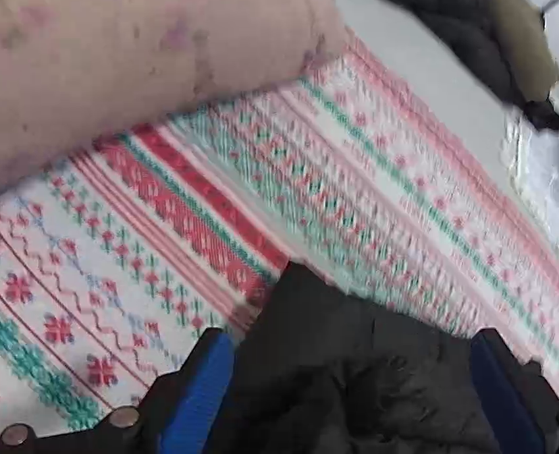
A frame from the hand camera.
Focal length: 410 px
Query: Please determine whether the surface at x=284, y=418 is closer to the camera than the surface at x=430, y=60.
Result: yes
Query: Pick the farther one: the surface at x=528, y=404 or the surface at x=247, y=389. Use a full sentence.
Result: Between the surface at x=528, y=404 and the surface at x=247, y=389, the object deeper in the scene is the surface at x=247, y=389.
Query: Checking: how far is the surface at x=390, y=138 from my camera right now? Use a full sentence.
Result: The distance between the lens and the surface at x=390, y=138 is 354 mm.
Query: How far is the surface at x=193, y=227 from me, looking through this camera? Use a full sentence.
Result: In this image, the depth of the surface at x=193, y=227 is roughly 215 mm.
